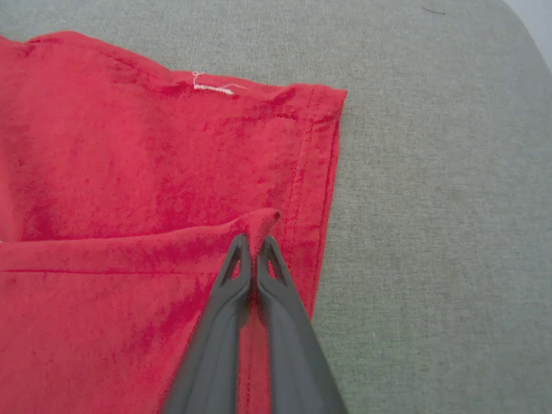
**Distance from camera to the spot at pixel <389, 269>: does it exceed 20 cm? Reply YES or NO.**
NO

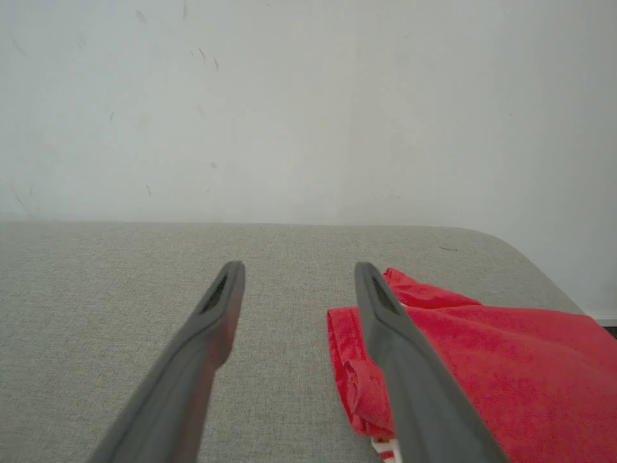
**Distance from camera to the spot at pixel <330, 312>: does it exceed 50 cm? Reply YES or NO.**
NO

